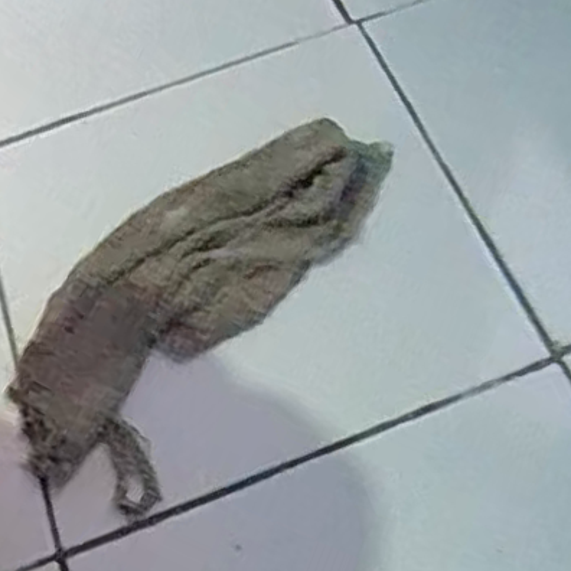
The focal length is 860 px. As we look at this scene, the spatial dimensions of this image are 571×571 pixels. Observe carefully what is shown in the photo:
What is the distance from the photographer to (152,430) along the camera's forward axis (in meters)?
0.50

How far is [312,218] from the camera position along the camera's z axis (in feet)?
1.80

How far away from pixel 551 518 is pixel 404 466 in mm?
82

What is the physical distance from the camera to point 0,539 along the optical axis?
47.9 centimetres

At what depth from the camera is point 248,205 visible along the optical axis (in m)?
0.56

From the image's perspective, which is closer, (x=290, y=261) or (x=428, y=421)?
(x=428, y=421)

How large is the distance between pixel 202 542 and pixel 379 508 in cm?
9.8

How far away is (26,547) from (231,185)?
250 mm

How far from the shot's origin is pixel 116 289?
54.1cm

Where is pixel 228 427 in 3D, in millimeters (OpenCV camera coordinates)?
(-33, 82, 501)

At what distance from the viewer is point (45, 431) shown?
499mm

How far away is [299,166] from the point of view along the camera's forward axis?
56.9cm

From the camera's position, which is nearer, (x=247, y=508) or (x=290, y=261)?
(x=247, y=508)

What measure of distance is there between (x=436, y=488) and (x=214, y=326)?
6.38 inches

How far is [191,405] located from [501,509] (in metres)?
0.18

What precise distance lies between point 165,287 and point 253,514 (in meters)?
0.15

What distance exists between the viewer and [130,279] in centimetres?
54.1

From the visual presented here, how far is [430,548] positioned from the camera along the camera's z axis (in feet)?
1.51

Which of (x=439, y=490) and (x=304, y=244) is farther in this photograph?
(x=304, y=244)

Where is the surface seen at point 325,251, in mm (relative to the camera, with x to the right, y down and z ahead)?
(25, -21, 544)

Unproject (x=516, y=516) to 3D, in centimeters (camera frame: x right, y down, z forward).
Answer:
(12.4, 12.4, 46.2)
